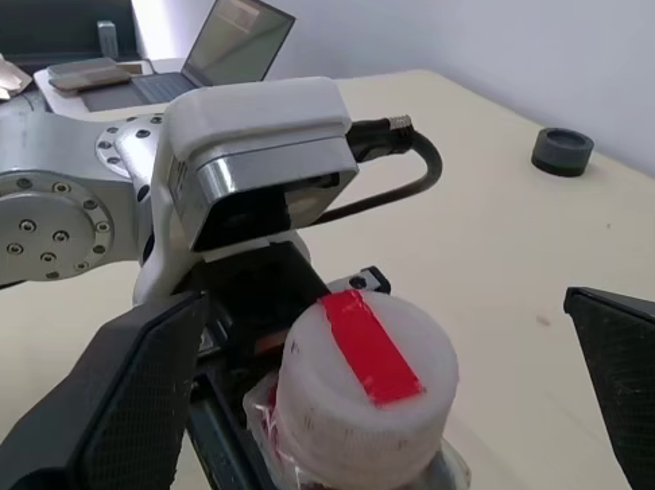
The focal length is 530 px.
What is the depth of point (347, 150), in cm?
14.0
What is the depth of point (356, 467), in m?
0.113
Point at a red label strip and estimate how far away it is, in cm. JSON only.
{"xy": [383, 370], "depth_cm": 11.3}
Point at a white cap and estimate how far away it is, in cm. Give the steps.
Pixel: (361, 446)
Edge pixels: (281, 371), (447, 413)
Apparent span = √((447 − 281)² + (413 − 371)²) = 171 px
True span ≈ 3.7 cm
Depth = focal length × true span ÷ apparent span = 530 × 3.7 ÷ 171 = 11.5 cm
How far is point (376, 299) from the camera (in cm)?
13.2
